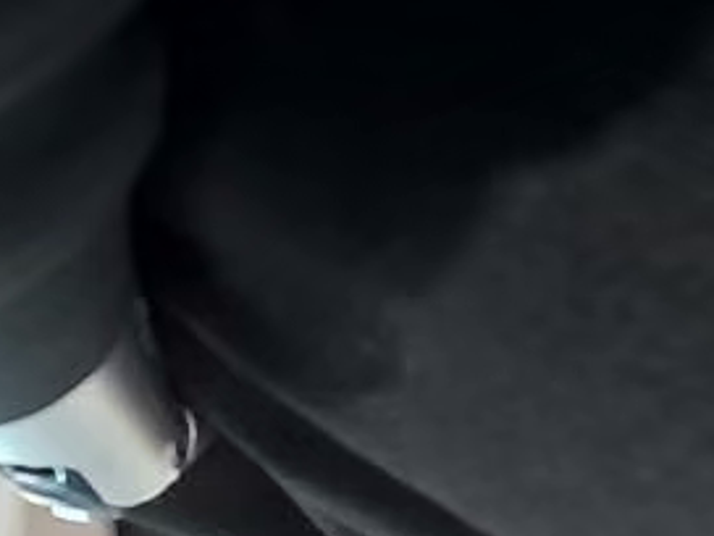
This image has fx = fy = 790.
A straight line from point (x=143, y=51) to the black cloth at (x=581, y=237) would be 0.049m long.
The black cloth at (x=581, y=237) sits 0.087m from the camera.
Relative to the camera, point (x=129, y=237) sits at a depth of 0.091m.
